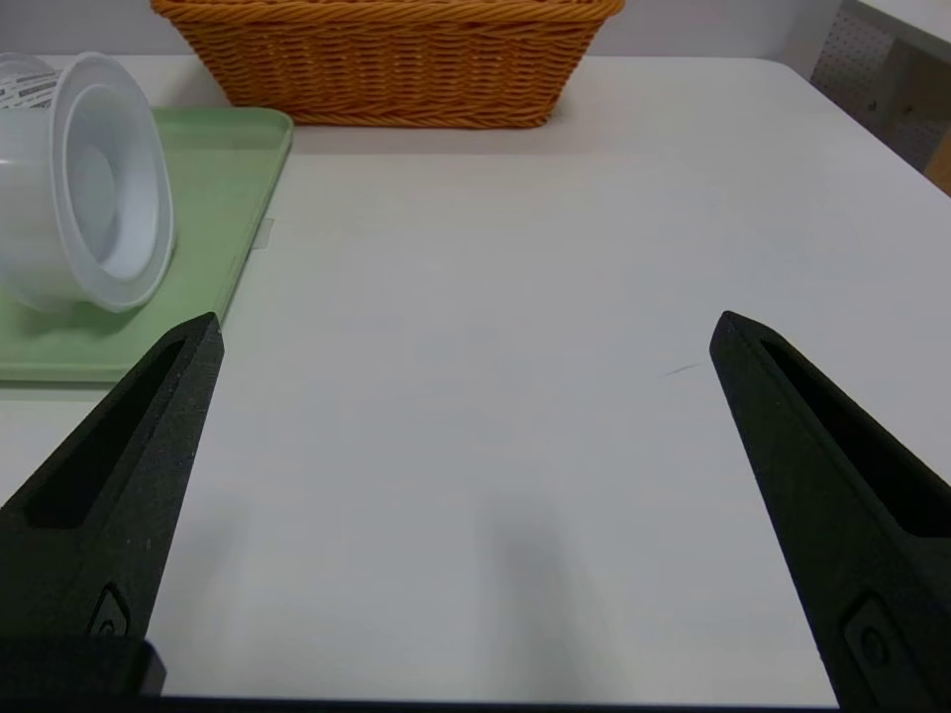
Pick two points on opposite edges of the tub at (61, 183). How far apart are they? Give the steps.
Physical span: about 9.1 cm
Edge pixels: (62, 71), (64, 307)
Span in pixels = sqrt((64 - 62)^2 + (307 - 71)^2) = 236 px
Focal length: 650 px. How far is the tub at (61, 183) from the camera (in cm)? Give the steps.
Depth = focal length * physical span / span in pixels = 650 * 9.1 / 236 = 25.1 cm
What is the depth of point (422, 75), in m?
0.417
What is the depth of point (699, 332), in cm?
29.0
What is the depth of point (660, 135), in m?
0.449
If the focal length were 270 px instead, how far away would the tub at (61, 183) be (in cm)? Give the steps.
Depth = focal length * physical span / span in pixels = 270 * 9.1 / 236 = 10.4 cm
